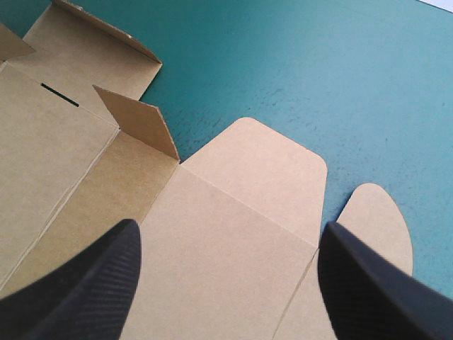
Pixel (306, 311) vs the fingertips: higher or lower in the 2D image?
lower
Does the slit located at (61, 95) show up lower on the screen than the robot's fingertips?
no
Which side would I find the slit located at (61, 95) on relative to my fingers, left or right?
left
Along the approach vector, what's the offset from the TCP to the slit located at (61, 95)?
35.9 centimeters
